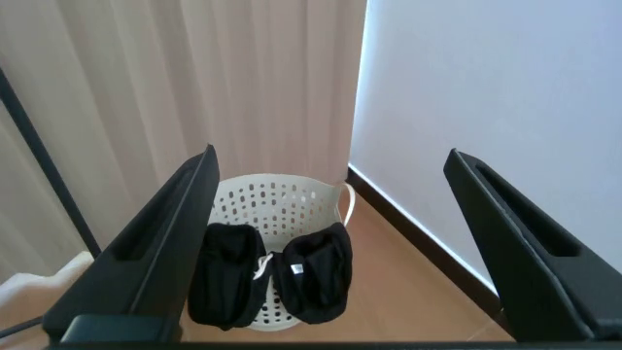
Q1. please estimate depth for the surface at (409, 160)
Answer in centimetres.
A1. It's 113.2 centimetres away.

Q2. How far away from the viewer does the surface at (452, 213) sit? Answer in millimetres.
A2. I'd estimate 1021 millimetres.

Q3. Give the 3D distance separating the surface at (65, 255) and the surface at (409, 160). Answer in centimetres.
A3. Around 122.9 centimetres, point to point.

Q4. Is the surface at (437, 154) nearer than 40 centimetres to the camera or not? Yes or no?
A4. no

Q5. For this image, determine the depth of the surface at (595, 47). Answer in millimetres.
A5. It's 604 millimetres away.

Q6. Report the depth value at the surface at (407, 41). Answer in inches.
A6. 39.0 inches, roughly.

